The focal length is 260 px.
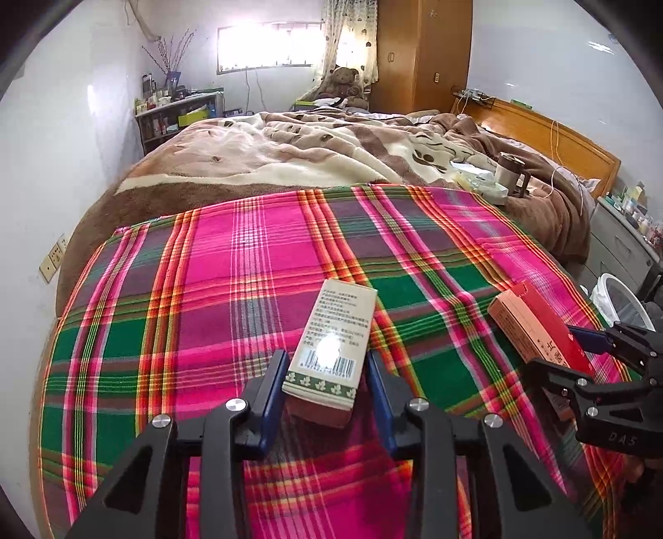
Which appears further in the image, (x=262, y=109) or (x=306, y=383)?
(x=262, y=109)

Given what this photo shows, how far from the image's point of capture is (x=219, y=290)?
0.570ft

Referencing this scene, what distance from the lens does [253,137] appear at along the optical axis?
2.369ft

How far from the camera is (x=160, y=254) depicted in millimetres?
198

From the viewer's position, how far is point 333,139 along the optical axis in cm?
59.8

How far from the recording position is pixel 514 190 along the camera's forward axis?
0.568 metres

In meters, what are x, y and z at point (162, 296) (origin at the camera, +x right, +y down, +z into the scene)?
(-0.128, 0.004, 0.167)

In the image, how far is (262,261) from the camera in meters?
0.199

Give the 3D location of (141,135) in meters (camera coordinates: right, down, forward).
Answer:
(-1.532, -1.272, 1.357)

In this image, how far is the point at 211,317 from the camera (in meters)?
0.158

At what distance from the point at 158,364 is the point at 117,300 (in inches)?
3.29

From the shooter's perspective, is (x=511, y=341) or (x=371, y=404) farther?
(x=511, y=341)

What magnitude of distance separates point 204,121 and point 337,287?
58.21 inches

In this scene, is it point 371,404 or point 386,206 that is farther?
point 386,206

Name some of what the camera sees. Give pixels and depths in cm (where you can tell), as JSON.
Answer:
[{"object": "plaid cloth", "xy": [231, 265], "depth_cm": 19.3}, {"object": "mug", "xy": [508, 167], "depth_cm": 54.8}, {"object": "barcode", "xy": [341, 366], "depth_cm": 10.4}, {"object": "tissue pack", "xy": [482, 184], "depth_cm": 48.3}, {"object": "bedside cabinet", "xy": [621, 232]}]

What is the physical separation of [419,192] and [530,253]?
16.8 centimetres

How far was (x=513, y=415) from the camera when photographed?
11.6 centimetres

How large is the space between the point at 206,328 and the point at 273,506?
11.4 cm
